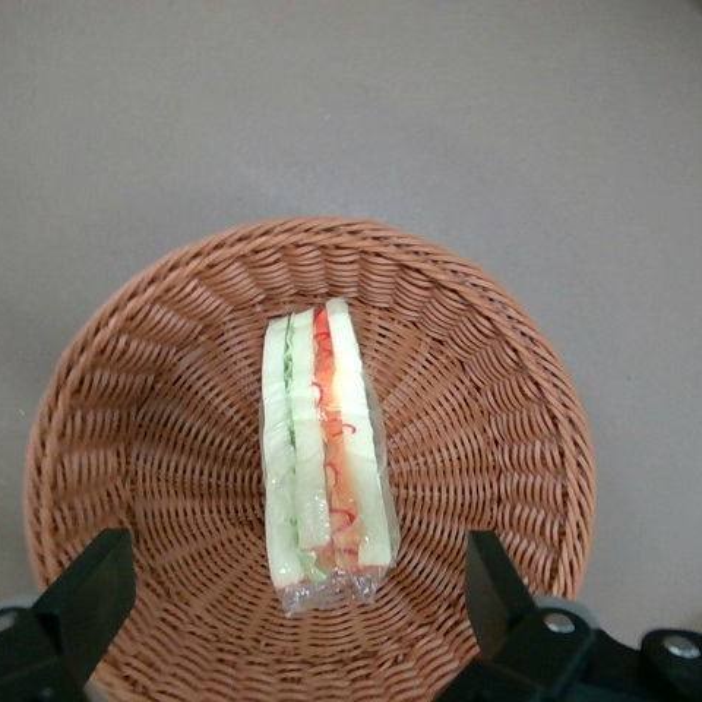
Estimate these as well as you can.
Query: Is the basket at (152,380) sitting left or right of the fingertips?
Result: left
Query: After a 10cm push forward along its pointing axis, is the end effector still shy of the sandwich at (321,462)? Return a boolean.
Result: false
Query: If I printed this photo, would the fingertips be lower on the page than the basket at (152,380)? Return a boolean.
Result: true
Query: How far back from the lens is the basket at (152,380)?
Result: 32.6cm
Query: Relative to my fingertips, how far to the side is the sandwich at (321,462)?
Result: 0.2cm to the right
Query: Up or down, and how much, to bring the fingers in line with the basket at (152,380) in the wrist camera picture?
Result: 1.2cm up
